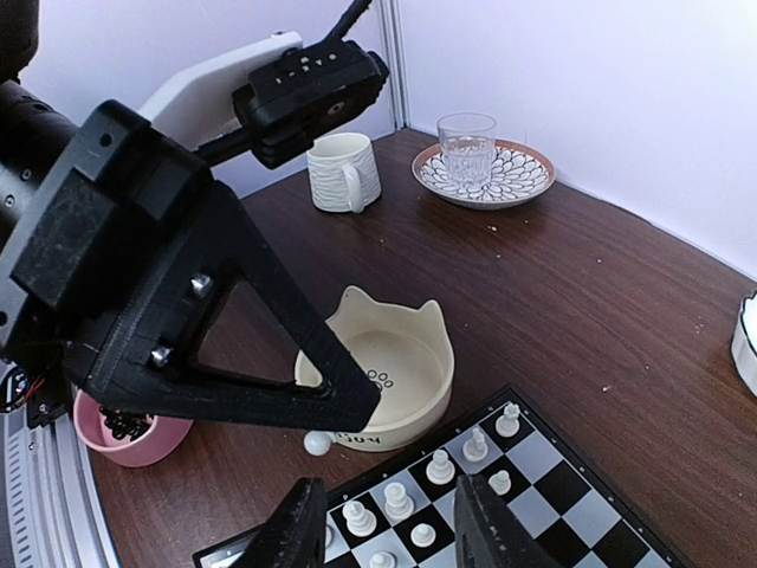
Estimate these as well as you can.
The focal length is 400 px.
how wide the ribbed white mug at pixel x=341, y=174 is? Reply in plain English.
Maybe 9.5 cm.

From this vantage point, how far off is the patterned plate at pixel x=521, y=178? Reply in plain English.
56.1 cm from the camera.

